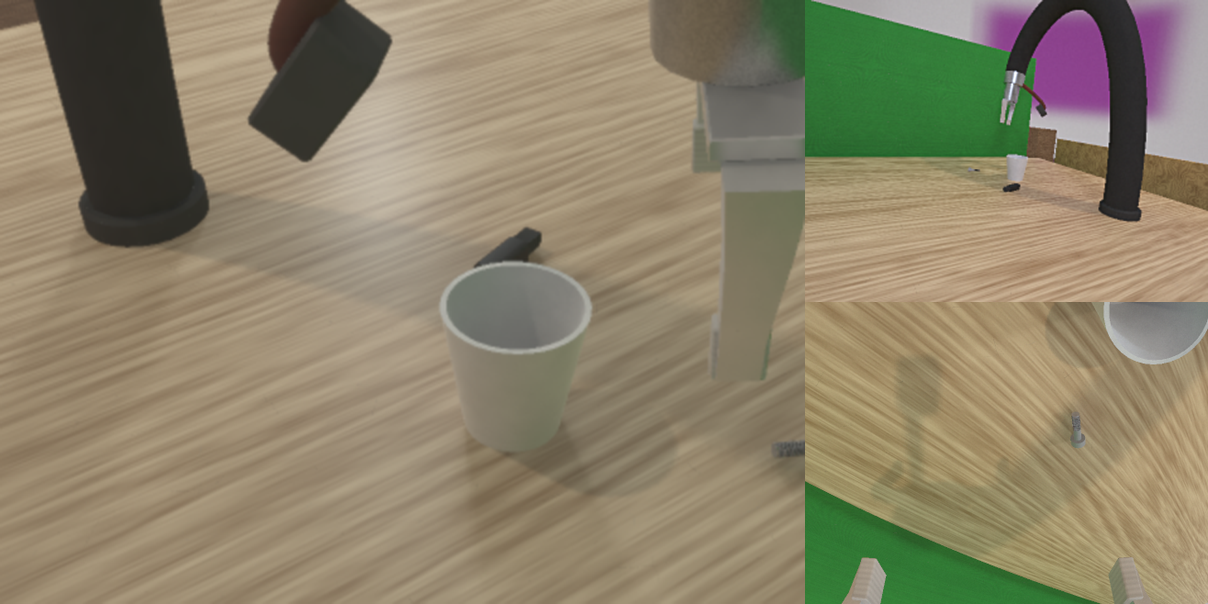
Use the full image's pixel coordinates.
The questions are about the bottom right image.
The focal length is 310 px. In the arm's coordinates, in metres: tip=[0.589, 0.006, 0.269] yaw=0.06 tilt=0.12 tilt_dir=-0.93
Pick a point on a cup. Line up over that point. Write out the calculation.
Cup: at (1151, 308)
Where the gripper would land: (982, 356)
Offset right in the picture: about 0.120 m
Offset up in the picture: about 0.059 m
Picture right, in the arm's axes = (cos(yaw), sin(yaw)) = (cos(0.06), sin(0.06)) = (0.998, 0.060)
Picture up, in the arm's axes = (-sin(yaw), cos(yaw)) = (-0.060, 0.998)
Move = offset right * picture right + offset up * picture up = 0.120 * (0.998, 0.060) + 0.059 * (-0.060, 0.998) = (0.116, 0.066) m
Goal = tip + move = (0.589, 0.006) + (0.116, 0.066) = (0.705, 0.072) m
Distance to move = sqrt(0.116^2 + 0.066^2) = 0.133 m
Already lined up (within 0.02 m)? 0.133 >= 0.02, so no
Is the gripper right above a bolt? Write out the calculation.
Bolt: at (1077, 434)
Where the gripper would land: (982, 356)
Offset right in the picture: about 0.089 m
Offset up in the picture: about -0.080 m
Picture right, in the arm's axes = (cos(yaw), sin(yaw)) = (cos(0.06), sin(0.06)) = (0.998, 0.060)
Picture up, in the arm's axes = (-sin(yaw), cos(yaw)) = (-0.060, 0.998)
Move = offset right * picture right + offset up * picture up = 0.089 * (0.998, 0.060) + (-0.080) * (-0.060, 0.998) = (0.094, -0.075) m
Goal = tip + move = (0.589, 0.006) + (0.094, -0.075) = (0.683, -0.069) m
Distance to move = sqrt(0.094^2 + (-0.075)^2) = 0.120 m
Lined up (within 0.02 m)? 0.120 >= 0.02, so no
